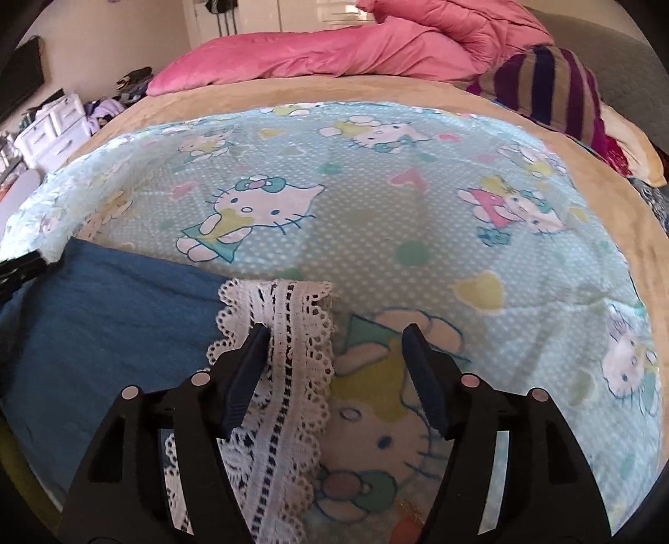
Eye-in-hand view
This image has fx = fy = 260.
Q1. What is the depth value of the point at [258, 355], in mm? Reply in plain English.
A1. The point at [258, 355] appears at a camera distance of 93 millimeters.

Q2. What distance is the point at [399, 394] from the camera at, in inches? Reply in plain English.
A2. The point at [399, 394] lies at roughly 4.2 inches from the camera.

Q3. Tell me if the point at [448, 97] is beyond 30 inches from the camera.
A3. no

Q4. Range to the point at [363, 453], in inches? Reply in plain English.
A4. From the viewpoint of this photo, the point at [363, 453] is 3.5 inches away.

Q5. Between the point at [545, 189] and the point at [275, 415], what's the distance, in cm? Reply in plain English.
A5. The segment joining the point at [545, 189] and the point at [275, 415] has a length of 31.8 centimeters.

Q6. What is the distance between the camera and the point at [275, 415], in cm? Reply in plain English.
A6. Measured from the camera, the point at [275, 415] is 9.0 centimeters away.

